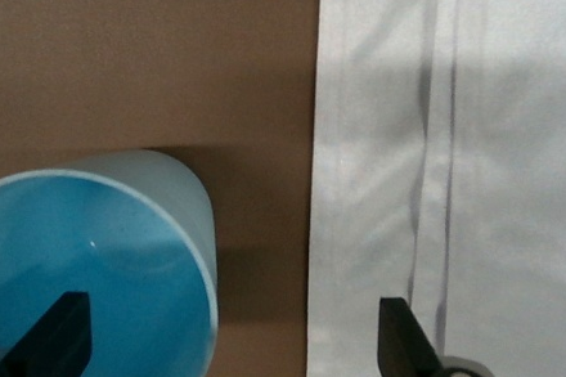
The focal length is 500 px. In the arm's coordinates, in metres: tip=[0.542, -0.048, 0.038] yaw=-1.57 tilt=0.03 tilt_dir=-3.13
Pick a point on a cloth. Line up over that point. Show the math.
Cloth: at (495, 135)
Where the gripper would land: (241, 268)
Gap right in the picture ≈ 0.103 m
Gap up in the picture ≈ 0.054 m
Picture right, in the arm's axes = (cos(yaw), sin(yaw)) = (cos(-1.57), sin(-1.57)) = (0.001, -1.000)
Picture up, in the arm's axes = (-sin(yaw), cos(yaw)) = (1.000, 0.001)
Move = gap right × picture right + gap up × picture up = 0.103 × (0.001, -1.000) + 0.054 × (1.000, 0.001) = (0.054, -0.103) m
Target = tip + move = (0.542, -0.048) + (0.054, -0.103) = (0.596, -0.151) m
Length of the move = √(0.054² + (-0.103)²) = 0.116 m
Lined up already (within 0.02 m)? 0.116 ≥ 0.02, so no
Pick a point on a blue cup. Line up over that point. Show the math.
Blue cup: at (115, 228)
Where the gripper would land: (241, 268)
Gap right in the picture ≈ -0.052 m
Gap up in the picture ≈ 0.018 m
Picture right, in the arm's axes = (cos(yaw), sin(yaw)) = (cos(-1.57), sin(-1.57)) = (0.001, -1.000)
Picture up, in the arm's axes = (-sin(yaw), cos(yaw)) = (1.000, 0.001)
Move = gap right × picture right + gap up × picture up = -0.052 × (0.001, -1.000) + 0.018 × (1.000, 0.001) = (0.018, 0.052) m
Target = tip + move = (0.542, -0.048) + (0.018, 0.052) = (0.560, 0.004) m
Length of the move = √(0.018² + 0.052²) = 0.055 m
Lined up already (within 0.02 m)? 0.055 ≥ 0.02, so no
